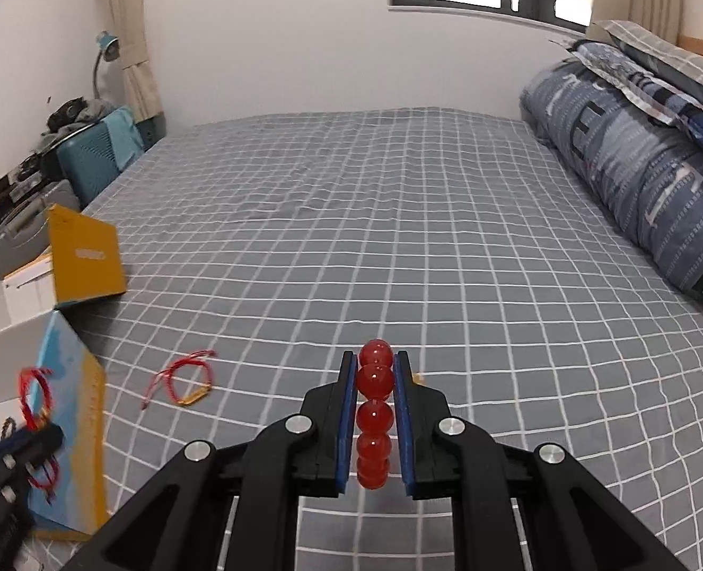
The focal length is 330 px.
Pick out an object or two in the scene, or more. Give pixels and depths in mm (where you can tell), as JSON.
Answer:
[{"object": "bed", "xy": [423, 234], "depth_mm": 546}, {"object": "red bead bracelet", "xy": [374, 404]}]

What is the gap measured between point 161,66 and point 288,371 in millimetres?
1365

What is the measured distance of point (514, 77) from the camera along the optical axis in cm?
84.4

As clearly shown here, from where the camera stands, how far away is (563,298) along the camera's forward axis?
0.386 metres

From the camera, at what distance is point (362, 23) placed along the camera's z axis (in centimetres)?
82.2

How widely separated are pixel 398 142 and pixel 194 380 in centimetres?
79.1

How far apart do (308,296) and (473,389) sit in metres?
0.242

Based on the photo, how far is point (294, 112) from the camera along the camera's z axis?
106.6cm

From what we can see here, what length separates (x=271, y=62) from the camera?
37.20 inches

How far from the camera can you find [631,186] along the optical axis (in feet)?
1.416

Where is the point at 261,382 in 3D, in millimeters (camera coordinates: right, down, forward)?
(-97, 103, 329)

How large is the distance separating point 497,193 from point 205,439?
0.689 meters

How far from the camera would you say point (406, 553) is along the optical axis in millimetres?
191

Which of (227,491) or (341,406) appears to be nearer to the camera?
(227,491)

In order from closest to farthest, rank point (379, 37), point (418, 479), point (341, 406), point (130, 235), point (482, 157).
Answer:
point (418, 479) < point (341, 406) < point (130, 235) < point (482, 157) < point (379, 37)

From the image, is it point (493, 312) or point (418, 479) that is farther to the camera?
point (493, 312)

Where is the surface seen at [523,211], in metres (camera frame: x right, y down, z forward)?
(0.346, -0.150, 0.585)

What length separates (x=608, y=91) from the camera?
0.493 metres
